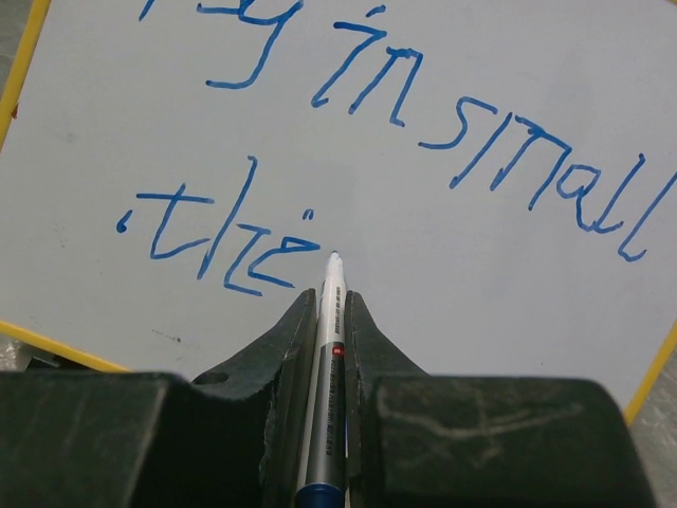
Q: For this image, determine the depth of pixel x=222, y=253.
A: 200 mm.
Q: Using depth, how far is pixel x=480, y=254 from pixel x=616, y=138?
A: 87 mm.
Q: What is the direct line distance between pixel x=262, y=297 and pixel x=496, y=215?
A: 122 mm.
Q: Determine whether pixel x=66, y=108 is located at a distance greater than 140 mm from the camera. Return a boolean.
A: True
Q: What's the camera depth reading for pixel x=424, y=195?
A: 201 mm.
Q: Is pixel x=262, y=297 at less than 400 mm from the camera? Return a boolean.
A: True
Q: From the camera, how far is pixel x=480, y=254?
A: 207 mm.
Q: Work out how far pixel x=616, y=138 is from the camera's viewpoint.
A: 203 mm.
